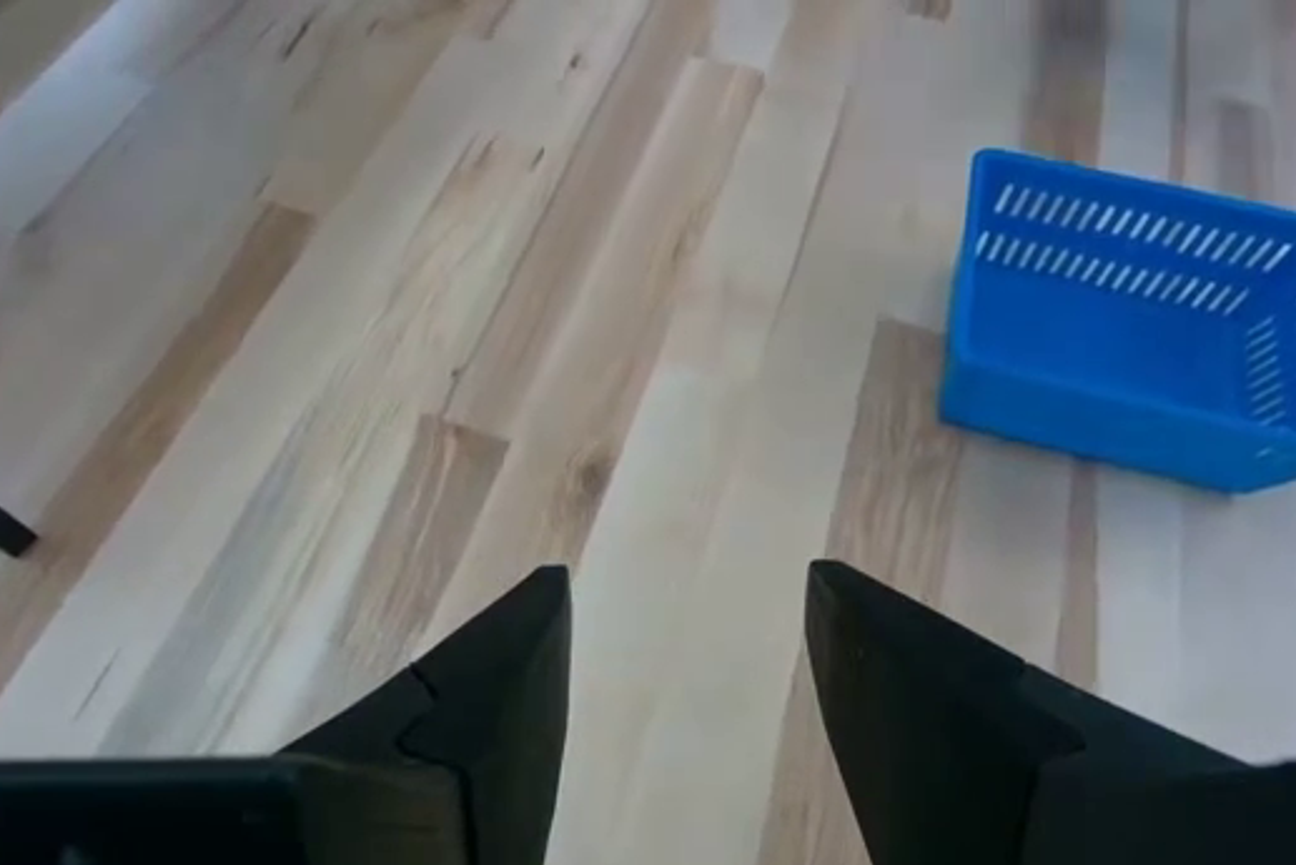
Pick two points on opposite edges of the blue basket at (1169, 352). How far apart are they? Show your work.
Physical span ≈ 11.9 cm
Edges: (1155, 473), (1213, 196)
Apparent span = √((1213 - 1155)² + (473 - 196)²) = 283 px
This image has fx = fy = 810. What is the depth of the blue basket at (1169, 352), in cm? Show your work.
Depth = focal length · physical span / apparent span = 810 · 11.9 / 283 = 34.1 cm
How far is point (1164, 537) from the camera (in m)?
0.322
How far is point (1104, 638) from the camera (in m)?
0.302
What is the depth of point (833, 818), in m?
0.272
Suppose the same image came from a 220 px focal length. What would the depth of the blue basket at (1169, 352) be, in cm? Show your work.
Depth = focal length · physical span / apparent span = 220 · 11.9 / 283 = 9.3 cm
